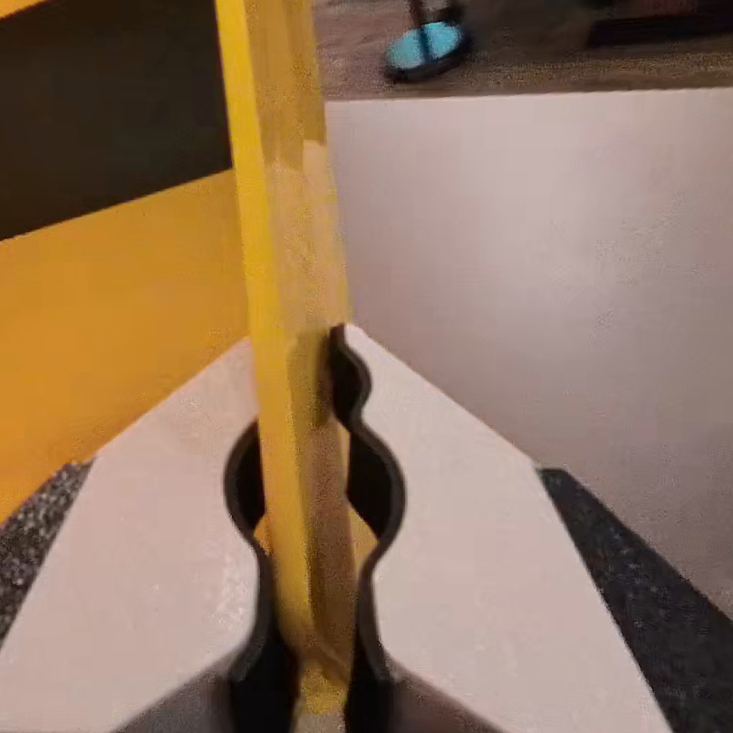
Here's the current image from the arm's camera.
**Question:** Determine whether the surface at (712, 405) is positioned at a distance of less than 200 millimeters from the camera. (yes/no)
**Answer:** no

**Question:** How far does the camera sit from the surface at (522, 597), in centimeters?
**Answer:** 8 centimeters

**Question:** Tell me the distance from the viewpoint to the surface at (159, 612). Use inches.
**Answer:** 3 inches

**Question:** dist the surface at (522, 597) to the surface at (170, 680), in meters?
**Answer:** 0.04 meters

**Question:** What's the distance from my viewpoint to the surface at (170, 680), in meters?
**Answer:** 0.07 meters

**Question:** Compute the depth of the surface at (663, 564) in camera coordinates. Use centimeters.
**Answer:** 8 centimeters

